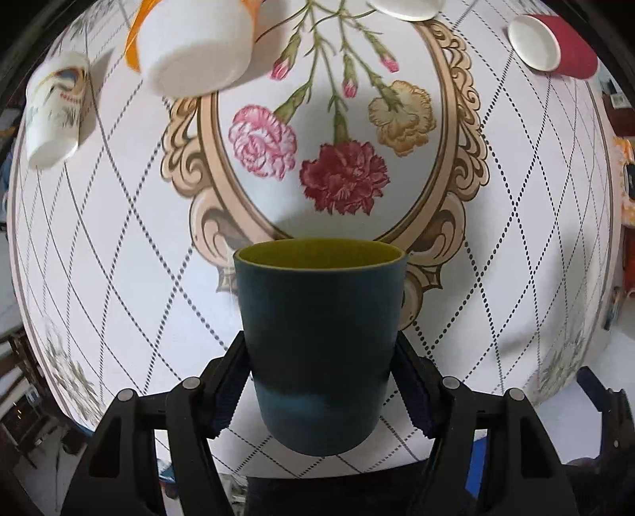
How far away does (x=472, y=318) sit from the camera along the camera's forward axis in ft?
0.507

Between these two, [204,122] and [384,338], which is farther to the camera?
[204,122]

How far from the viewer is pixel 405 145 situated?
0.126 meters

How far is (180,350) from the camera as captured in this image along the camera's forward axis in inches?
5.89

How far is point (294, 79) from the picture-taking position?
0.373 feet

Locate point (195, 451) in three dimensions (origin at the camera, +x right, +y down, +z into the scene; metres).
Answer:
(-0.030, 0.045, 0.041)

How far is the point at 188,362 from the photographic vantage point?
0.152 metres

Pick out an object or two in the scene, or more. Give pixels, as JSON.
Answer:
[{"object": "white printed paper cup", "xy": [56, 111]}, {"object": "red paper cup", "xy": [556, 44]}, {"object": "white-and-orange cup", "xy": [195, 44]}]

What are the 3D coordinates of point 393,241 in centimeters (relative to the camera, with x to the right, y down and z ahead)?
(4.4, -1.7, 13.9)

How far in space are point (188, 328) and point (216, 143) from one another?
12.1 cm

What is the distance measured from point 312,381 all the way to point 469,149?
6.55 inches

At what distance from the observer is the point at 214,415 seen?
62 mm

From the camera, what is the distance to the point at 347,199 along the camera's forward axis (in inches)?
5.22

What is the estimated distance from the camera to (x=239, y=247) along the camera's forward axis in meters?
0.136

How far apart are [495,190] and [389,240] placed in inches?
3.66

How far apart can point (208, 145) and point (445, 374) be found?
23.5 centimetres

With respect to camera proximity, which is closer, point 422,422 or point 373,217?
point 422,422

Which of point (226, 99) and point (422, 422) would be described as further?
point (226, 99)
